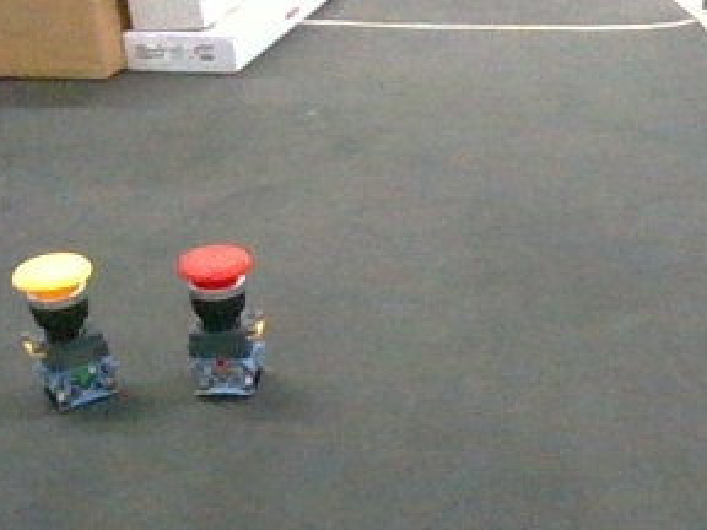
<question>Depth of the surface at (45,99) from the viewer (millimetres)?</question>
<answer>1161 mm.</answer>
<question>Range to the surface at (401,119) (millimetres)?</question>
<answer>1063 mm.</answer>
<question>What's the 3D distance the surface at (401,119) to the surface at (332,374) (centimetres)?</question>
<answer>53.8 cm.</answer>
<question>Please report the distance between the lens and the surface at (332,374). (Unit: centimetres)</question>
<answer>57.4 cm.</answer>
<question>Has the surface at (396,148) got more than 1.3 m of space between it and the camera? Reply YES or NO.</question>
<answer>NO.</answer>
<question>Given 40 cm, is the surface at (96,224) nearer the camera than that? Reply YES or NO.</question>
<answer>NO.</answer>
